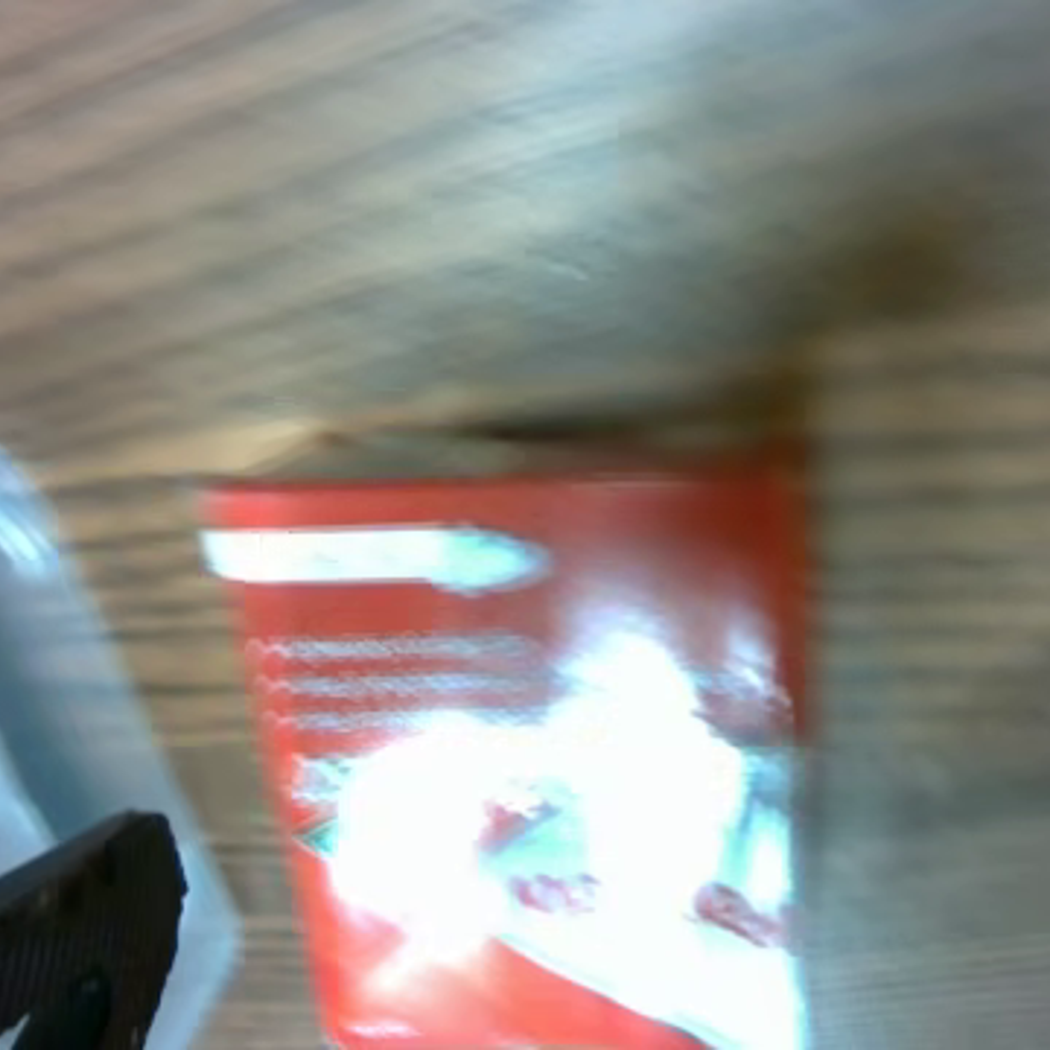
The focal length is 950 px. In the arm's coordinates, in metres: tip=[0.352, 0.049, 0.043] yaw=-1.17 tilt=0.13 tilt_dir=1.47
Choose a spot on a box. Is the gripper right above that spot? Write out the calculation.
Box: pixel (517, 759)
Going straight down, the gripper lands at: (629, 747)
Gap right in the picture ≈ -0.014 m
Gap up in the picture ≈ -0.003 m
Picture right, in the arm's axes = (cos(yaw), sin(yaw)) = (cos(-1.17), sin(-1.17)) = (0.390, -0.921)
Picture up, in the arm's axes = (-sin(yaw), cos(yaw)) = (0.921, 0.390)
Move = gap right · picture right + gap up · picture up = -0.014 · (0.390, -0.921) + (-0.003) · (0.921, 0.390) = (-0.008, 0.012) m
New position = tip + move = (0.352, 0.049) + (-0.008, 0.012) = (0.344, 0.061) m
Distance to move = √((-0.008)² + 0.012²) = 0.014 m
Lined up (within 0.02 m)? 0.014 < 0.02, so yes
